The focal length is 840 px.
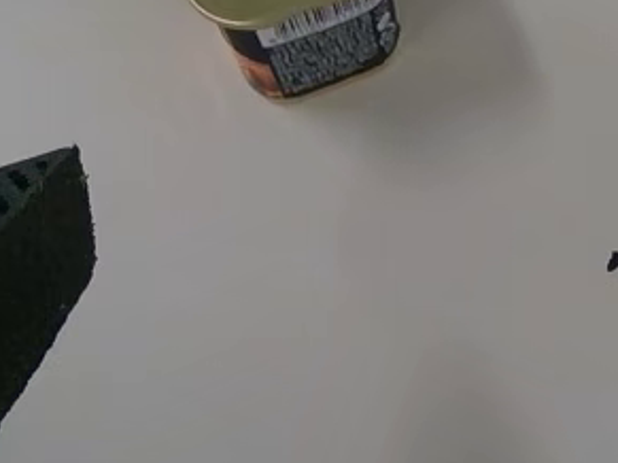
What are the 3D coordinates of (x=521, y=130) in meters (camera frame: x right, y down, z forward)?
(0.062, -0.029, 0.237)

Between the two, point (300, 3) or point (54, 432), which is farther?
point (54, 432)

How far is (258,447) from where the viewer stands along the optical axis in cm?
22.6

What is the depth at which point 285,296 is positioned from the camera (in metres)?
0.237

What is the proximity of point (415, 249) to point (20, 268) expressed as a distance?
142 millimetres

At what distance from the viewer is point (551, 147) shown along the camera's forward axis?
23.4 cm

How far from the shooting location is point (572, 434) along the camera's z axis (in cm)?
21.0

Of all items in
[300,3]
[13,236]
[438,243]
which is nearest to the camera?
[13,236]

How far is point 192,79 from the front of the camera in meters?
0.265

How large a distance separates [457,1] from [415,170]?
2.34 inches

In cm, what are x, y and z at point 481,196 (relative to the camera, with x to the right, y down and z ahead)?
(4.9, -1.0, 23.4)

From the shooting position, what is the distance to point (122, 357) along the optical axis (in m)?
0.241

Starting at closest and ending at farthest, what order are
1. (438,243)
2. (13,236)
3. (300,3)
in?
(13,236) < (300,3) < (438,243)

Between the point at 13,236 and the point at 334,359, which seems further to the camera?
the point at 334,359

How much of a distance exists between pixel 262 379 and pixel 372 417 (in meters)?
0.032

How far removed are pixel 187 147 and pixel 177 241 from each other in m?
0.029

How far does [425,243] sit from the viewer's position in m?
0.233

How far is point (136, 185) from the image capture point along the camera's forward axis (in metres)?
0.256

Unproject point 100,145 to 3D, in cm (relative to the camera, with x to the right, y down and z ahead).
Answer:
(-6.3, -2.7, 26.3)

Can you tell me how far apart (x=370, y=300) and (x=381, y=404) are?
0.092 ft

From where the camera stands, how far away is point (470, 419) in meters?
0.217

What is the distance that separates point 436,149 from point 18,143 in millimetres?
129
